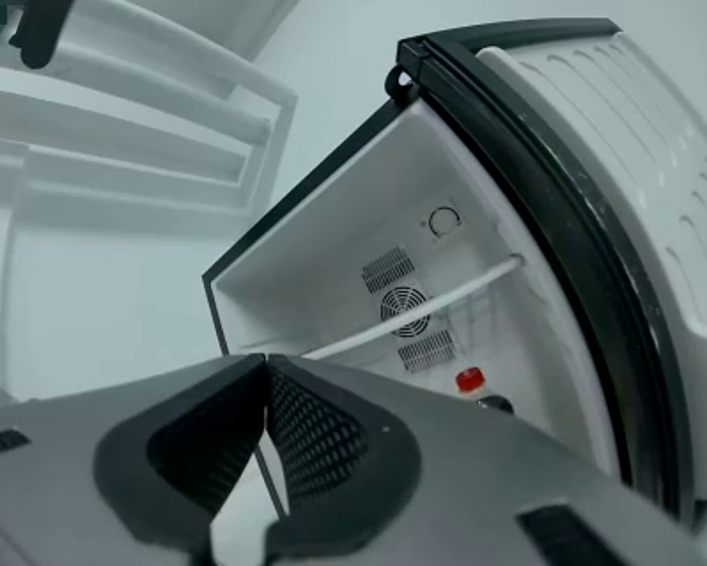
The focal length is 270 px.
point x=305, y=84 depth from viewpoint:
35.3 inches
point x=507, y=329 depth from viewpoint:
14.8 inches
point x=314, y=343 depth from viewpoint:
19.6 inches
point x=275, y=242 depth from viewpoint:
12.8 inches
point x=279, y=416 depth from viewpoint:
4.0 inches
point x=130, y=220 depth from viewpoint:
26.1 inches
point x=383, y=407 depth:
3.1 inches
